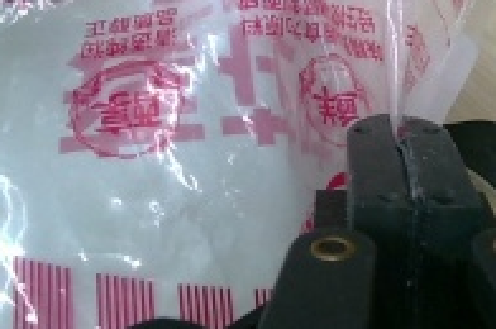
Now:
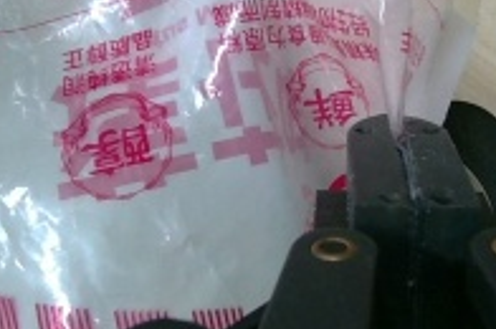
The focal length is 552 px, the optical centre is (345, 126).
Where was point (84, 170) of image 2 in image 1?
moved
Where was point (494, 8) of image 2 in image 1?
out of view
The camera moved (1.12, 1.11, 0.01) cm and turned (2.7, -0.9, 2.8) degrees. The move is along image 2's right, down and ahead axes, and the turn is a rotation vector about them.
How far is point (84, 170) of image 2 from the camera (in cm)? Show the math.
Same point in image 1: it moved, so can't triangulate
Depth: about 15.1 cm
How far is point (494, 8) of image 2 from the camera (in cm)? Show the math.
Same point in image 1: out of view, so can't triangulate
Depth: about 25.3 cm
